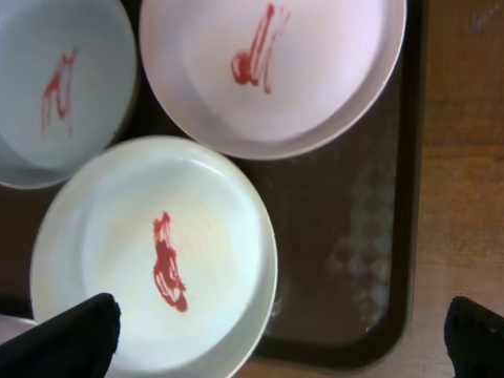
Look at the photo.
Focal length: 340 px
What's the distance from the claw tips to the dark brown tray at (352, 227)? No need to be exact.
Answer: It measures 15 centimeters.
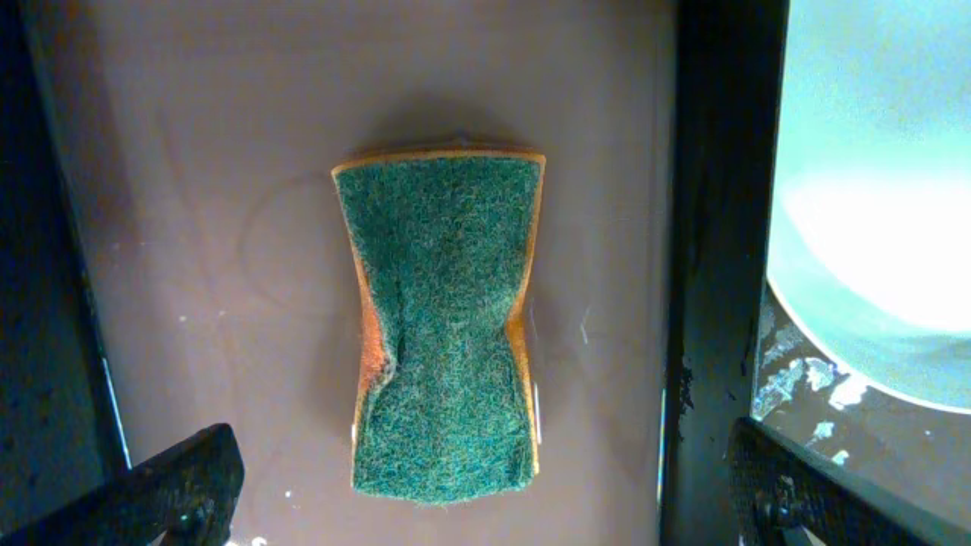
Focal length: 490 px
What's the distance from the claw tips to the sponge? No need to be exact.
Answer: It measures 4 centimeters.
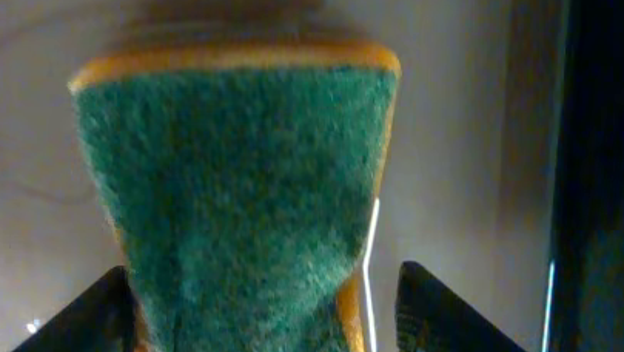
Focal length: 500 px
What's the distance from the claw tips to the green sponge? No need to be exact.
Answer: It measures 3 centimeters.
